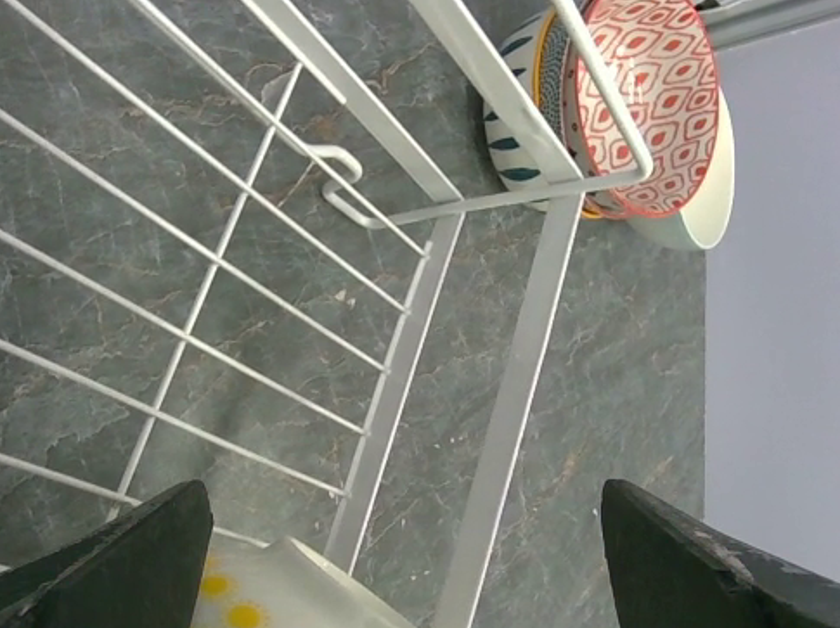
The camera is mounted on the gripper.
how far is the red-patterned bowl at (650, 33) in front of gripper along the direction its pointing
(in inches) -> 12.0 in
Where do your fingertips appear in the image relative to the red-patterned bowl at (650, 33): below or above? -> below
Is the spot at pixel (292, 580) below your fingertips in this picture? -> yes
